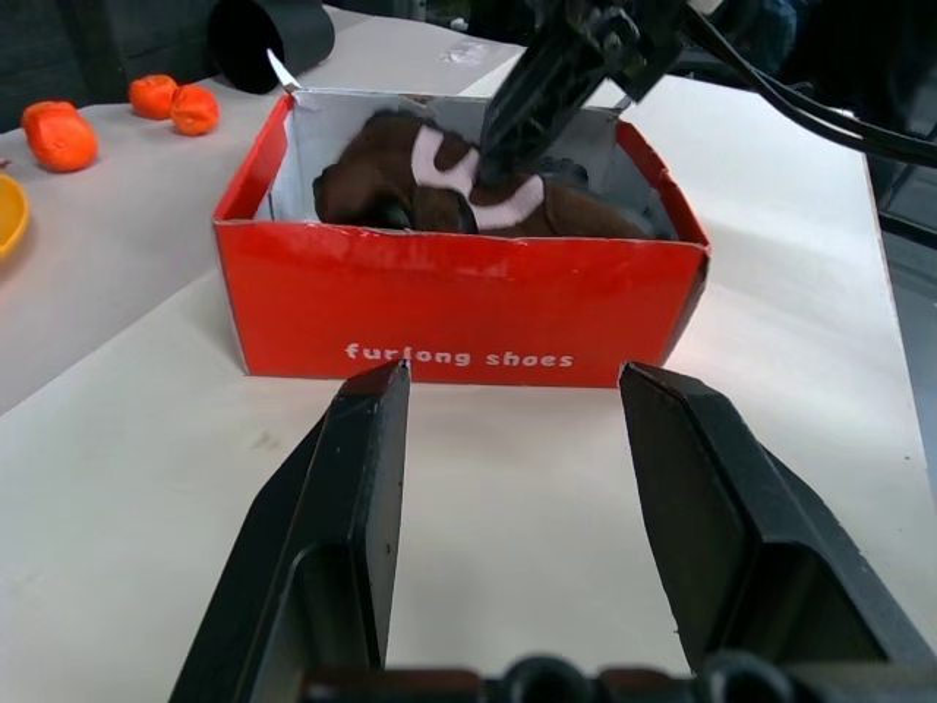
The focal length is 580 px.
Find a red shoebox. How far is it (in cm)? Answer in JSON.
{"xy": [333, 300], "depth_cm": 23.1}
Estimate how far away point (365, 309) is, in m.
0.23
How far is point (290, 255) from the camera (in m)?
0.22
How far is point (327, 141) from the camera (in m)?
0.33
